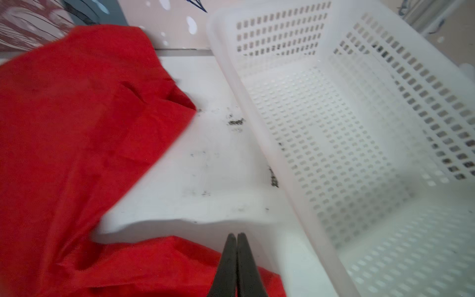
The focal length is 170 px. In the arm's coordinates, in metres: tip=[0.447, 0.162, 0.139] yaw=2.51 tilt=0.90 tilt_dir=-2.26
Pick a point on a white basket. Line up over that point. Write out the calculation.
White basket: pixel (334, 129)
Spot straight below the gripper: (227, 233)
Gap right in the image ≈ 0.175 m
Gap up in the image ≈ 0.145 m
Image right, in the arm's axes = (cos(yaw), sin(yaw)) = (cos(2.51), sin(2.51)) = (-0.807, 0.590)
Image up, in the arm's axes = (-sin(yaw), cos(yaw)) = (-0.590, -0.807)
Move = gap right × image right + gap up × image up = 0.175 × (-0.807, 0.590) + 0.145 × (-0.590, -0.807) = (-0.227, -0.014) m
Goal = tip + move = (0.447, 0.162) + (-0.227, -0.014) = (0.220, 0.148) m
Distance to move = √((-0.227)² + (-0.014)²) = 0.227 m
Lined up before the move (within 0.02 m)? 0.227 ≥ 0.02, so no
